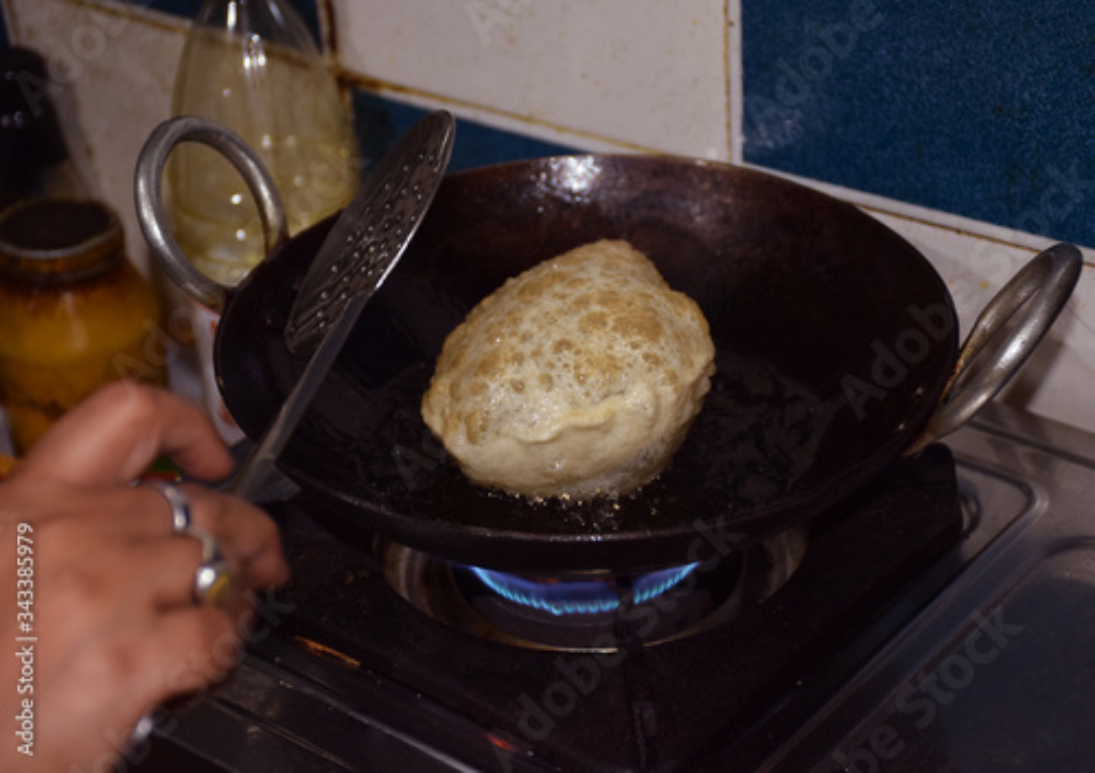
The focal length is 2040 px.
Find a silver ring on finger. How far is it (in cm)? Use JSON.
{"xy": [211, 572], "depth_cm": 61.0}
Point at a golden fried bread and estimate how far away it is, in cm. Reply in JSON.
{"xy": [572, 377], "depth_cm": 69.0}
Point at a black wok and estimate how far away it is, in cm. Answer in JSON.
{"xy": [712, 241], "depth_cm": 77.2}
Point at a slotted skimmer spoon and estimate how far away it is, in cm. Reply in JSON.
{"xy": [353, 274], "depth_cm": 71.6}
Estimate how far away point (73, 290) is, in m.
0.91
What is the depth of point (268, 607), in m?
0.70
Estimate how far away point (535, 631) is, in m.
0.70
